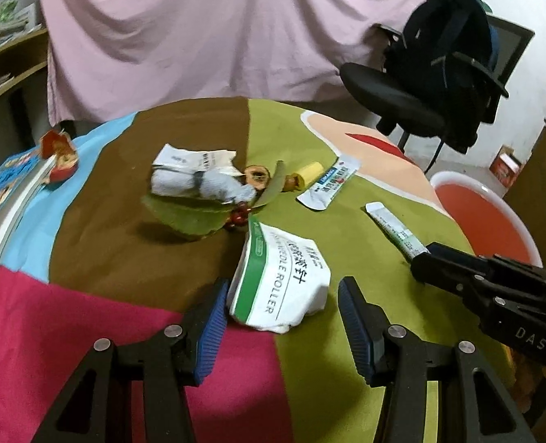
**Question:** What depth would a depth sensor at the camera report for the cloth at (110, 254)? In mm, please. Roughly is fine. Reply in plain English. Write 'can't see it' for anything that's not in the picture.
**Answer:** It's roughly 128 millimeters from the lens.

